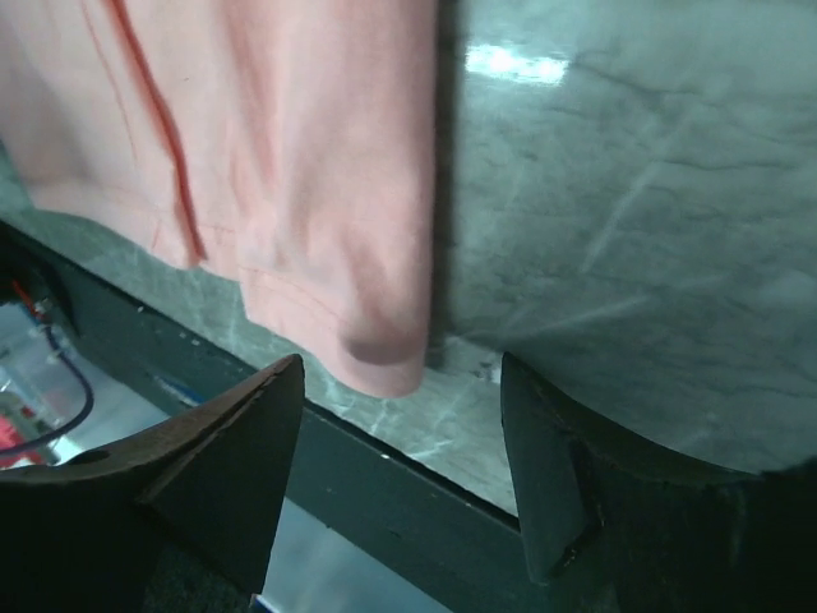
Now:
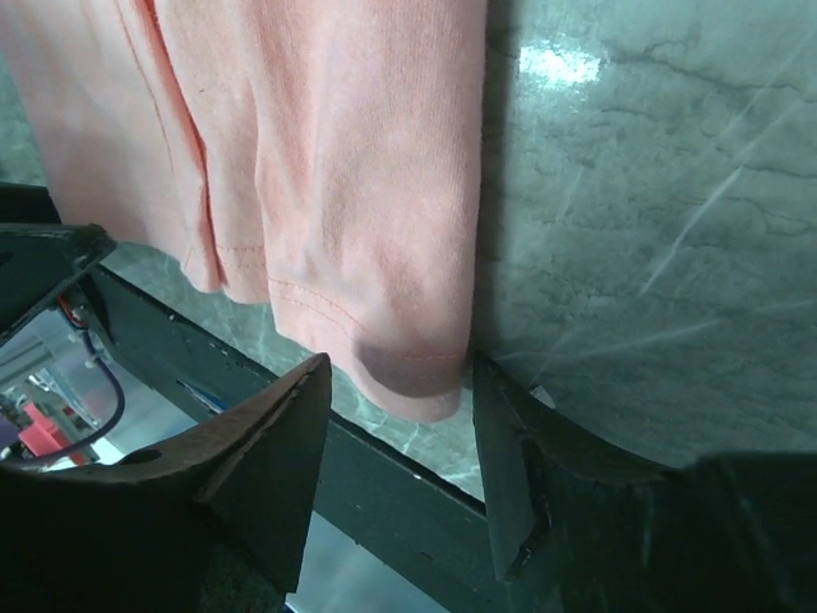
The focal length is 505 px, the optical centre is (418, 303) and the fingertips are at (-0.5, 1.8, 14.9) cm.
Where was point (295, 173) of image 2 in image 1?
[263, 164]
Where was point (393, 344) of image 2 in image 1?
[358, 325]
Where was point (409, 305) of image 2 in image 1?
[372, 288]
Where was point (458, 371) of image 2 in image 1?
[420, 350]
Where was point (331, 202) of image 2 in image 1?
[297, 191]
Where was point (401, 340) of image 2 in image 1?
[365, 321]
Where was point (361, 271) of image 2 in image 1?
[327, 256]
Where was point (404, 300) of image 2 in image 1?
[367, 283]
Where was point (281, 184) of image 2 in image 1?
[249, 175]
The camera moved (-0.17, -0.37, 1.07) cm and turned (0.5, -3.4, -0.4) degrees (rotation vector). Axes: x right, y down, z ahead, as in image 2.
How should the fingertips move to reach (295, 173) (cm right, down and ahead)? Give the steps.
In image 1: (263, 164)
Lens distortion: small
With the camera's turn undone = (263, 164) rotated by (-0.5, 3.4, 0.4) degrees = (296, 170)
Disparity in y = 170 - 173 = -3 px, too small to triangulate
Depth ~ 14.3 cm
Right of the camera = (x - centre x) * depth / focal length = (295 - 418) * 14.3 / 505 = -3.5 cm
Down from the camera = (y - centre y) * depth / focal length = (173 - 303) * 14.3 / 505 = -3.7 cm
From the fingertips = (right, down, depth) - fingertips = (-3.5, -3.7, 14.3) - (-0.5, 1.8, 14.9) = (-3.0, -5.5, -0.6) cm
Would closing now pinch that exact spot? no
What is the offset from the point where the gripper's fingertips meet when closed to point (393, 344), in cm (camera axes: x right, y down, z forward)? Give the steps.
In image 1: (358, 325)
Lens distortion: small
With the camera's turn undone = (358, 325) rotated by (-0.5, 3.4, 0.4) degrees = (388, 329)
Disparity in y = 329 - 344 = -15 px
Pixels from centre = 329 - 303 = 26 px
Depth = (focal length * move down - pixels from centre * move ahead) / disparity = (505 * (-0.37) - 26 * 1.07) / (-15) = (-186.85 - 27.82) / (-15) = -214.67 / (-15) = 14.3 cm
Right of the camera = (x - centre x) * depth / focal length = (393 - 418) * 14.3 / 505 = -0.7 cm
Down from the camera = (y - centre y) * depth / focal length = (344 - 303) * 14.3 / 505 = 1.2 cm
From the fingertips = (right, down, depth) - fingertips = (-0.7, 1.2, 14.3) - (-0.5, 1.8, 14.9) = (-0.2, -0.6, -0.6) cm
Would closing now pinch that exact spot? yes
